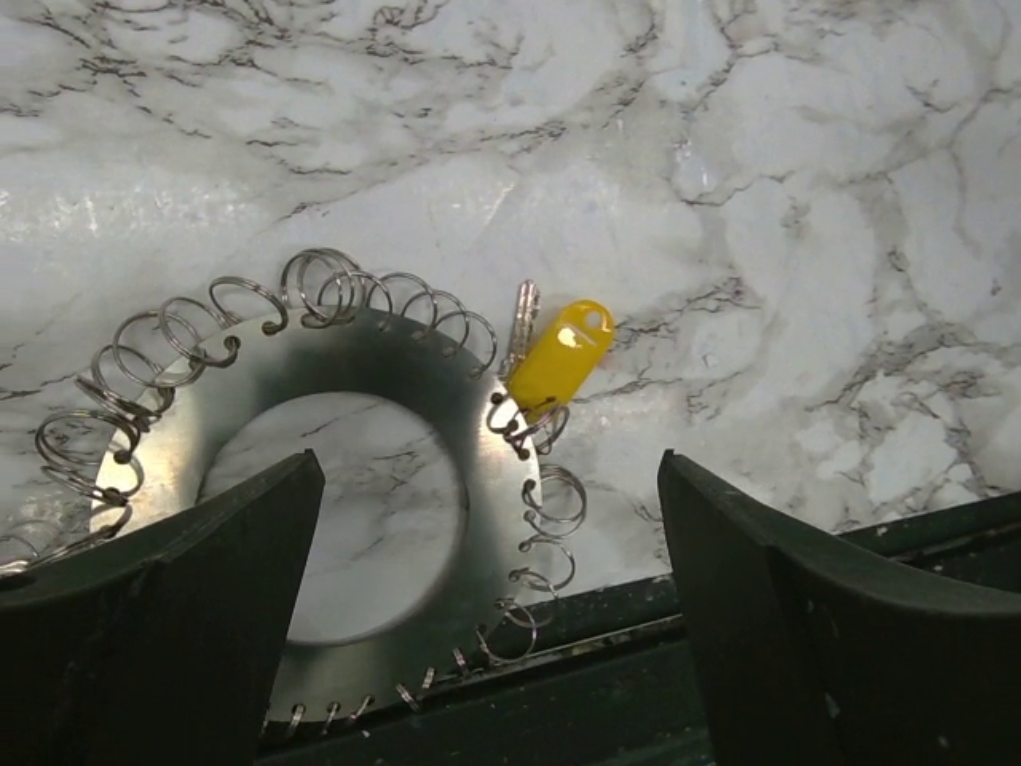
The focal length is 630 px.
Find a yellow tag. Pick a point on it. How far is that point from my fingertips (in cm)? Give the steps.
Where the fingertips would meet: pixel (487, 469), depth ~ 14.9 cm
Yellow tag: pixel (576, 342), depth ~ 21.6 cm
Forward = object depth - fingertip depth = 21.6 - 14.9 = 6.7 cm
Right of the fingertips ~ 2.8 cm
Down from the fingertips ~ -3.5 cm
Total distance = sqrt(forward**2 + right**2 + down**2) = sqrt(6.7**2 + 2.8**2 + (-3.5)**2) = 8.1 cm
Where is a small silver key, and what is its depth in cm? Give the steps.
Position in the image: (527, 310)
Edges: (511, 373), (532, 282)
Size in the image = sqrt((532 - 511)**2 + (373 - 282)**2) = 93 px
Physical size ~ 3.3 cm
Distance = focal length * physical size / size in the image = 630 * 3.3 / 93 = 22.4 cm
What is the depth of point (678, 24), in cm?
22.5
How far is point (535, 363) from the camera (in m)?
0.214
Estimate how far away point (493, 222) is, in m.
0.211
